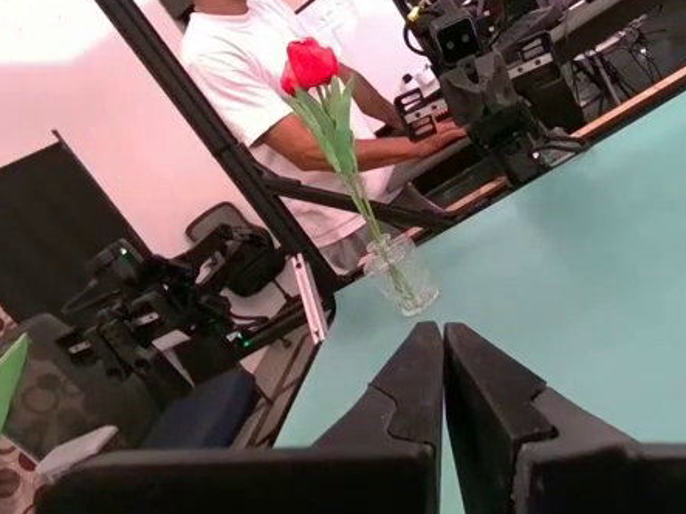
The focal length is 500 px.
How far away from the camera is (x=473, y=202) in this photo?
808 millimetres

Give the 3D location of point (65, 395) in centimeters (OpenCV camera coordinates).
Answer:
(-111.2, 56.3, 216.7)

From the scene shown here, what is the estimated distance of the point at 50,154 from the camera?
257.1 cm

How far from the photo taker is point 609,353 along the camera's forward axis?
335 millimetres

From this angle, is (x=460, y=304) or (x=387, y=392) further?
(x=460, y=304)

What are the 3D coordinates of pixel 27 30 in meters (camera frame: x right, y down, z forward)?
(-1.834, -1.329, 3.158)

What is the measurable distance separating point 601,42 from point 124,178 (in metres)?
3.075

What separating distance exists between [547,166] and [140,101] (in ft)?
10.943

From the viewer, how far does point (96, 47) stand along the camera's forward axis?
337.8cm

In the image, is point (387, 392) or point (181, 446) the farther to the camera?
point (181, 446)

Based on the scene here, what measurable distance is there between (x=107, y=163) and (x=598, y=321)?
3431mm

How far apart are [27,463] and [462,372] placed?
2441mm

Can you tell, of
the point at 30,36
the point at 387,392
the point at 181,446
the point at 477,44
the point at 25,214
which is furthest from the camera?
the point at 30,36

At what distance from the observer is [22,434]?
1.992 metres

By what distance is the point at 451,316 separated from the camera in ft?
1.758

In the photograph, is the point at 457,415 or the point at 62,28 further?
the point at 62,28

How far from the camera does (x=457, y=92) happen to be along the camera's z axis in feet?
1.716

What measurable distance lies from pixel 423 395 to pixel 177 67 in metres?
0.782

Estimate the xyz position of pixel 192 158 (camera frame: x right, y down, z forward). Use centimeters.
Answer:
(-103.2, -68.6, 364.5)

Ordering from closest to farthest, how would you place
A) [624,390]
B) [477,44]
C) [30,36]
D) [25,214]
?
[624,390] → [477,44] → [25,214] → [30,36]

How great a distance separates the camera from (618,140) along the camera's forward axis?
64.9cm

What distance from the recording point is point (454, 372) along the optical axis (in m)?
0.086

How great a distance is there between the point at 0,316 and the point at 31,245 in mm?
334
